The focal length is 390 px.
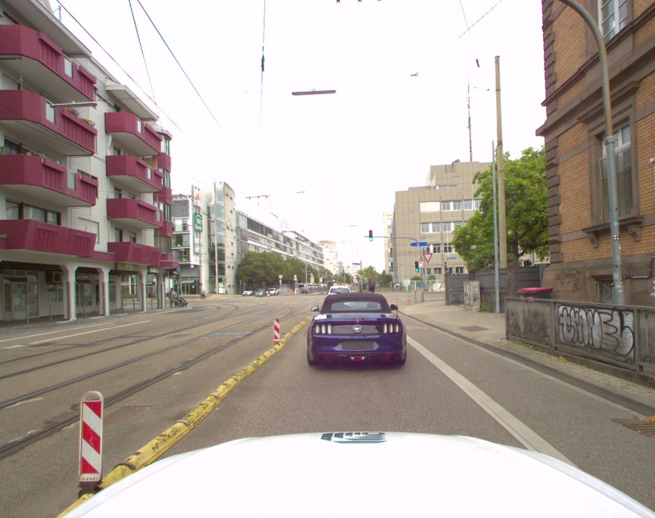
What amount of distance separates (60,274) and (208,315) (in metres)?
11.0

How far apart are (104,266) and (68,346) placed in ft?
50.8

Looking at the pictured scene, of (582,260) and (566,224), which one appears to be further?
(566,224)

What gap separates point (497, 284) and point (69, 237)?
20.3 metres

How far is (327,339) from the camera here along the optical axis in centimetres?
660

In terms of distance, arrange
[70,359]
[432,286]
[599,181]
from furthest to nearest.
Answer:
1. [432,286]
2. [599,181]
3. [70,359]

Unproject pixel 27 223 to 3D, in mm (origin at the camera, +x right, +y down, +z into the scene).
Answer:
(-12822, -1433, 17744)

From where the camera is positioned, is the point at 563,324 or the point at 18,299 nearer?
the point at 563,324

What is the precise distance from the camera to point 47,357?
9704 millimetres

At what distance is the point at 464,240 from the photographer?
25748 mm

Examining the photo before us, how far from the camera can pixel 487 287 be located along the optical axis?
17077 mm

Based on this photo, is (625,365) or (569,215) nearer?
(625,365)

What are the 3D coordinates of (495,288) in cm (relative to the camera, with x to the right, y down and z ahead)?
(717, 129, 1620)

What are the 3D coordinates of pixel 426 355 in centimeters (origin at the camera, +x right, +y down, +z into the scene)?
(220, 210, 840)

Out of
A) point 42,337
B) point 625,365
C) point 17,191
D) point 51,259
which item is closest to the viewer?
point 625,365

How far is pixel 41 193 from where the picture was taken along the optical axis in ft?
64.2

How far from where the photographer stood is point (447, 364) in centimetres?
730

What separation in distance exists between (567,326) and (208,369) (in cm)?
664

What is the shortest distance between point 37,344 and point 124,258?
551 inches

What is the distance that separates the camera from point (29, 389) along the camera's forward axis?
639cm

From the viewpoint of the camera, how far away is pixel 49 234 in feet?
62.3

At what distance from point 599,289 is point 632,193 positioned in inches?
95.5

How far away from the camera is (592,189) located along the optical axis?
10108 millimetres
